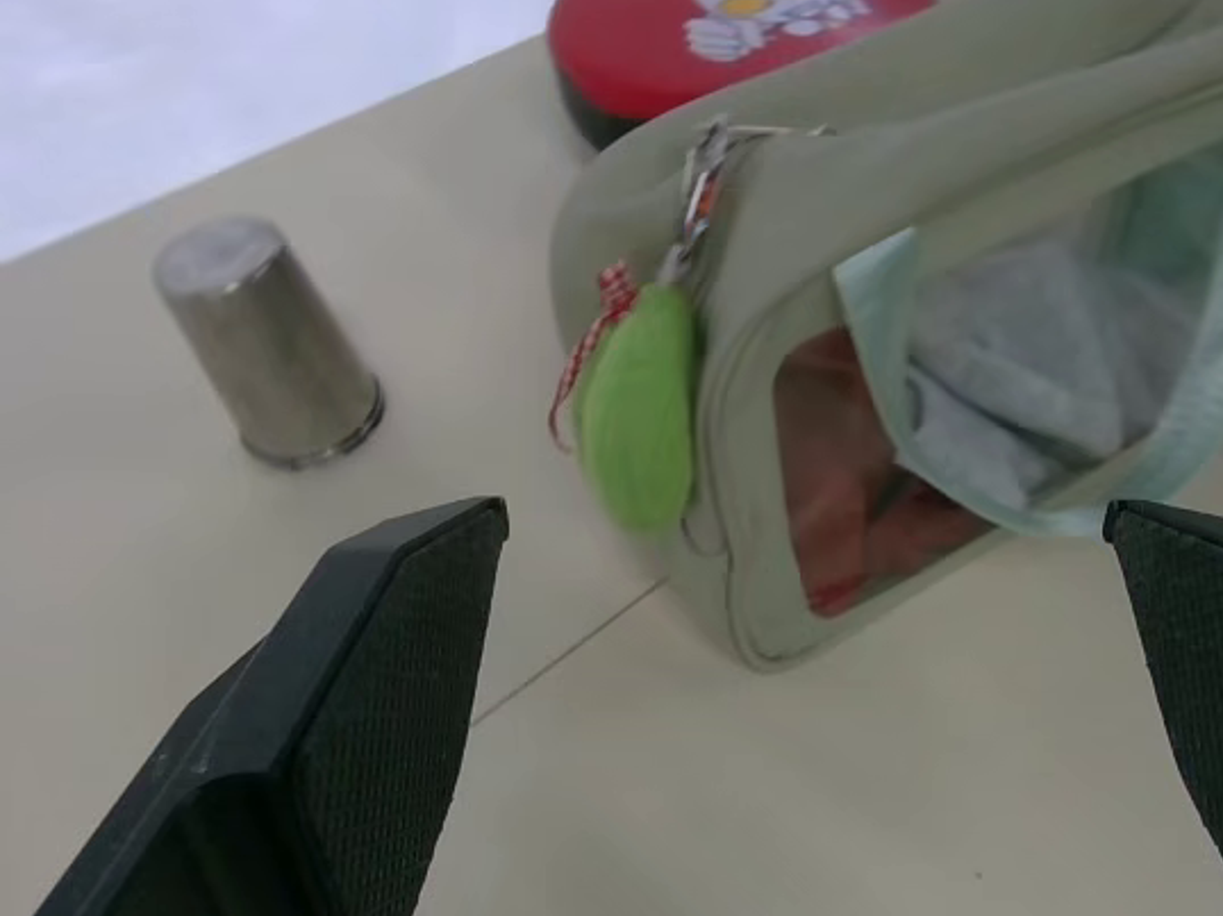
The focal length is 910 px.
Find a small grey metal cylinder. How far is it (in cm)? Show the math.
Location: (269, 342)
Endpoints: (205, 224), (335, 456)
Size in pixels = sqrt((335 - 205)**2 + (456 - 224)**2) = 266 px
Real size ~ 10.2 cm
Distance = focal length * real size / size in pixels = 910 * 10.2 / 266 = 34.9 cm
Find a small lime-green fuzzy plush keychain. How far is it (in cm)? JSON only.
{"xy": [639, 401], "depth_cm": 19.5}
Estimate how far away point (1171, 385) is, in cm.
31.6
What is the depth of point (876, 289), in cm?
20.3
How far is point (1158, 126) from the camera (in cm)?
22.9
